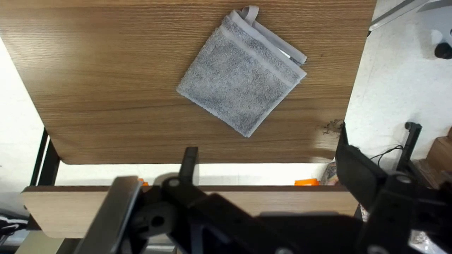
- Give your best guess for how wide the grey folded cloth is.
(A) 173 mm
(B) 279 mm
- (A) 173 mm
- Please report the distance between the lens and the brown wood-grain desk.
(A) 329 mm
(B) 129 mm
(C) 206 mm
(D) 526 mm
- (D) 526 mm
